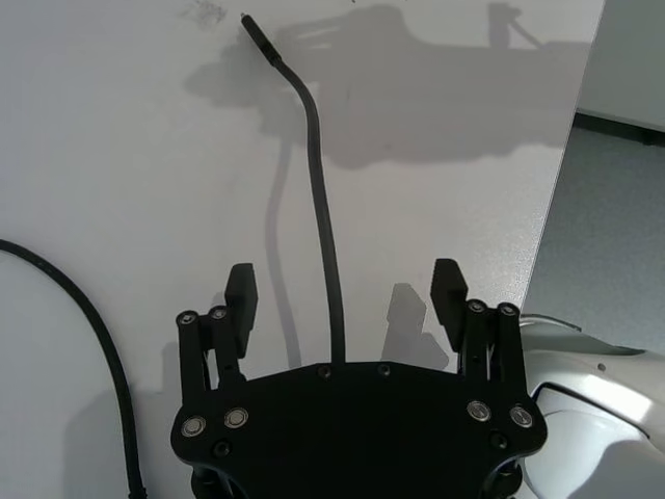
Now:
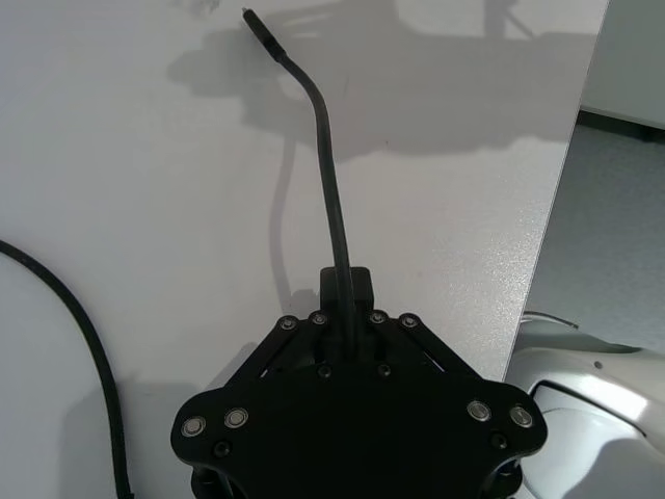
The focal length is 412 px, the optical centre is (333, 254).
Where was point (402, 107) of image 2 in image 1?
[402, 114]
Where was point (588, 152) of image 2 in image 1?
[589, 155]
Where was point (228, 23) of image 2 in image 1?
[231, 31]
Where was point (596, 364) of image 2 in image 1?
[600, 366]
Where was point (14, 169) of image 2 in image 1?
[27, 177]
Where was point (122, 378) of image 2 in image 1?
[133, 381]
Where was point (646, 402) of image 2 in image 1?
[650, 404]
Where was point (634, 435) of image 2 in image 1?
[637, 436]
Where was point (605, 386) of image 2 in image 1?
[608, 387]
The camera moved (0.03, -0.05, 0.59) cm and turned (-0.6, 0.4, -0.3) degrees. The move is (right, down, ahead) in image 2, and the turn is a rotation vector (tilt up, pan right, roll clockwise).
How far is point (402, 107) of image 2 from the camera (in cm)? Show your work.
Same point in image 1: (402, 114)
Lens distortion: small
Without the rotation = (402, 114) rotated by (0.6, -0.4, 0.3) degrees = (400, 110)
Disparity in y = 110 − 107 = 3 px, too small to triangulate
Depth ≈ 20.2 cm
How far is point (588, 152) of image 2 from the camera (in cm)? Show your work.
Same point in image 1: (589, 155)
Lens distortion: small
Without the rotation = (589, 155) rotated by (0.6, -0.4, 0.3) degrees = (586, 152)
Disparity in x = 586 − 588 = -2 px, too small to triangulate
Depth ≈ 105.5 cm
